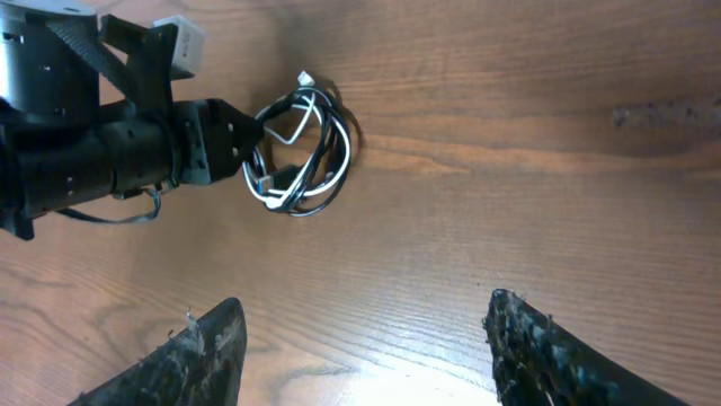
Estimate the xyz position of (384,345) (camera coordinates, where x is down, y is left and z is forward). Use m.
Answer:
(0.123, -0.024, 0.311)

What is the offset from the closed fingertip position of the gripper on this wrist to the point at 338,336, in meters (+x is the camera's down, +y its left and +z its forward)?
(0.088, 0.017, 0.236)

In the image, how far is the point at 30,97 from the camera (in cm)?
19.2

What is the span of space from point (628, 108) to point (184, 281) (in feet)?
1.514

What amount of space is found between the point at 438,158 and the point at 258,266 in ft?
0.704

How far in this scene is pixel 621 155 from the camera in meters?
0.258

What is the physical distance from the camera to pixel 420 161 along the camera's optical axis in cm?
32.3

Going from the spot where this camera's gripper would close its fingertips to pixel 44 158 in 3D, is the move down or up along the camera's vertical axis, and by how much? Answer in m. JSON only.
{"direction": "up", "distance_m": 0.060}

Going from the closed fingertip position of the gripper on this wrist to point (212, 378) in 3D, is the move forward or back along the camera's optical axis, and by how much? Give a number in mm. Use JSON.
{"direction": "back", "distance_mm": 20}

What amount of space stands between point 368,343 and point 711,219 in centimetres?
25.8

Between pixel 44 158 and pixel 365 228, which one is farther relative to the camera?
pixel 365 228

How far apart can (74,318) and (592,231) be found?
63.9 centimetres

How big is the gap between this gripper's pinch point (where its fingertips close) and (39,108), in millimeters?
217

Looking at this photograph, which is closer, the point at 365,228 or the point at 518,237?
the point at 518,237

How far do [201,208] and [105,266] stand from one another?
19.3 centimetres

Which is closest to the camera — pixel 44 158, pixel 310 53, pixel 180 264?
pixel 44 158

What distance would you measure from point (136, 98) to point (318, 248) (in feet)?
0.639

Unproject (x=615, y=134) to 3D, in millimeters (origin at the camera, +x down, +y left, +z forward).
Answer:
(-48, -186, 261)

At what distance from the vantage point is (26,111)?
0.195m

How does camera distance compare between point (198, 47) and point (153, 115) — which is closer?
point (153, 115)

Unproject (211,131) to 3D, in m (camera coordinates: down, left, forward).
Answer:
(-0.055, 0.114, 0.285)

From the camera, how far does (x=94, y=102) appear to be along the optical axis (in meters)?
0.220

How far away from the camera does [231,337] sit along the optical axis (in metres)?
0.083

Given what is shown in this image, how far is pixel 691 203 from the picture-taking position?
23.7cm

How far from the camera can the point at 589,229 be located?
0.259 meters

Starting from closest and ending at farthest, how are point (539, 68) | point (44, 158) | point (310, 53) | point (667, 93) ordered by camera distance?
point (44, 158) → point (667, 93) → point (539, 68) → point (310, 53)

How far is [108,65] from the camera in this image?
224mm
